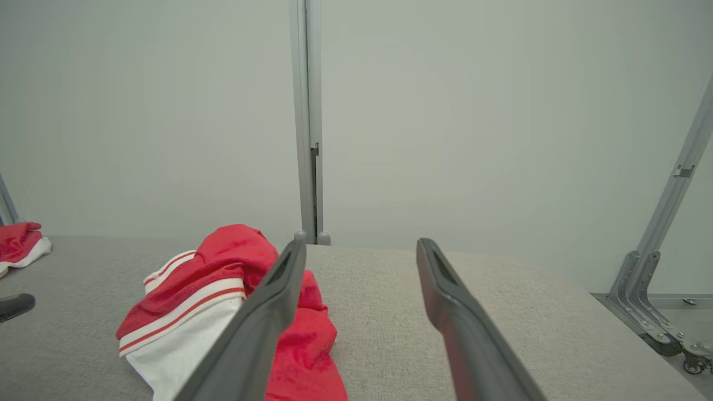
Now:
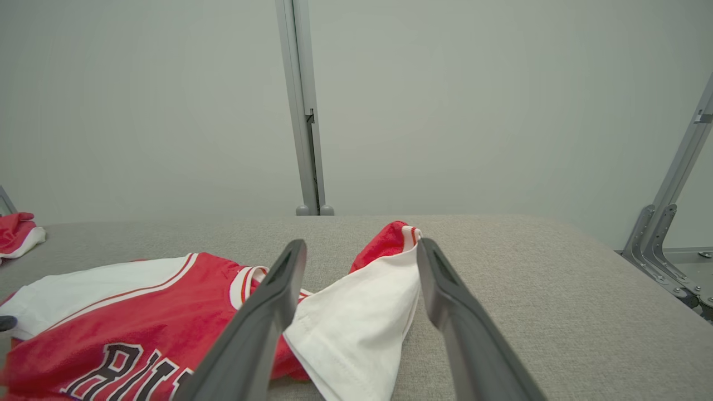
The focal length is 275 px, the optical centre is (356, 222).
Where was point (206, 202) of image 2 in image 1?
[207, 222]
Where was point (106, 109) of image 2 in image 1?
[121, 127]
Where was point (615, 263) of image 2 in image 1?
[592, 309]
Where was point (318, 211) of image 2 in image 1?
[316, 238]
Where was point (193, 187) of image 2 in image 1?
[195, 207]
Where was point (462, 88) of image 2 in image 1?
[458, 133]
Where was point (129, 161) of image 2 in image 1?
[136, 177]
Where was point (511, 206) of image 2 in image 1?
[501, 244]
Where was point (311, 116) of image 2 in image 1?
[315, 149]
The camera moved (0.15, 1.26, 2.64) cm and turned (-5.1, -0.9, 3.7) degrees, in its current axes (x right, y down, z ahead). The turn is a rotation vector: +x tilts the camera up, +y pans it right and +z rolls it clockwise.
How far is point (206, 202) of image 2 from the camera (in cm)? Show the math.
Match in image 1: (207, 222)
Lens distortion: small
Without the rotation = (207, 222) rotated by (5.1, 0.9, -3.7) degrees = (212, 207)
Disparity in x = 212 - 206 = 6 px, too small to triangulate
Depth by eye: about 82.0 cm
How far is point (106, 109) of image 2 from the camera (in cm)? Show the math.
Match in image 1: (121, 127)
Lens distortion: too large to triangulate
Depth by eye: about 70.3 cm
